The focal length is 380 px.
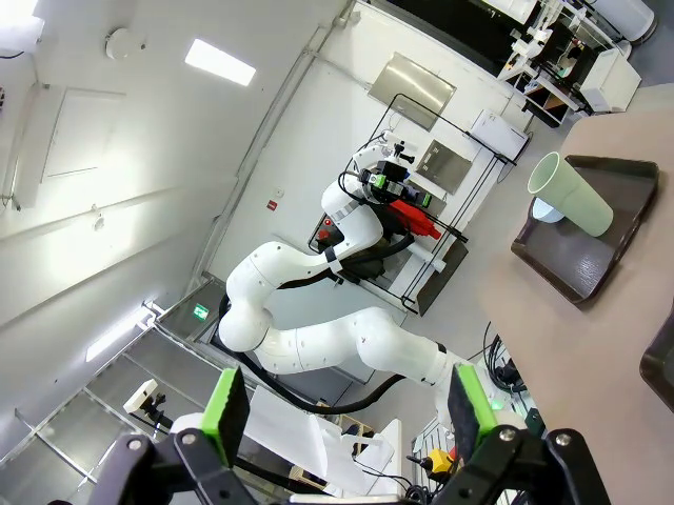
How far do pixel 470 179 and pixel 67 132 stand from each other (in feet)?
12.501

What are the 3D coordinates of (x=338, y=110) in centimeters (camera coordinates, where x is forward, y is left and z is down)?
(406.0, 3.1, -169.9)

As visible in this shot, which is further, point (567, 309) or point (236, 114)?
point (236, 114)

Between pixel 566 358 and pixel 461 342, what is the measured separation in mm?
2397

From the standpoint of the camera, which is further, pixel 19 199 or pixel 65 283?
pixel 65 283

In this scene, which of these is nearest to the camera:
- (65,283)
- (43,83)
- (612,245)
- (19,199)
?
(612,245)

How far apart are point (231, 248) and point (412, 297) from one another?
92.42 inches

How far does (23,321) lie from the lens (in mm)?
1844

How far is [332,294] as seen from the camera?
14.967 feet

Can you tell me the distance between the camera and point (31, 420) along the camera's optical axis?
2196mm

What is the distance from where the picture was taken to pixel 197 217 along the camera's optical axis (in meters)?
3.746

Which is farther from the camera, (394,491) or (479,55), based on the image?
(479,55)

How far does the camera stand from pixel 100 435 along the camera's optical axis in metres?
2.482

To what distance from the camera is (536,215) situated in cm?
76.3

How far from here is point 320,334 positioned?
90.9 centimetres

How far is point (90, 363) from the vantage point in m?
2.935

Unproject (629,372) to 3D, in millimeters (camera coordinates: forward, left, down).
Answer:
(383, -376, 144)

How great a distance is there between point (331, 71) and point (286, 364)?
389.1 centimetres

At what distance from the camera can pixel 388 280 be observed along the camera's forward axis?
14.506 feet

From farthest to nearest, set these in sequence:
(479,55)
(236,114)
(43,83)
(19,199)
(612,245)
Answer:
1. (479,55)
2. (236,114)
3. (19,199)
4. (43,83)
5. (612,245)

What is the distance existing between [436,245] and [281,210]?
6.116ft

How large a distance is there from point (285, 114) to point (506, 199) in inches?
102.26

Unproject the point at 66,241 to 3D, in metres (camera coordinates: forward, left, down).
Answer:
(1.966, 1.726, -0.132)
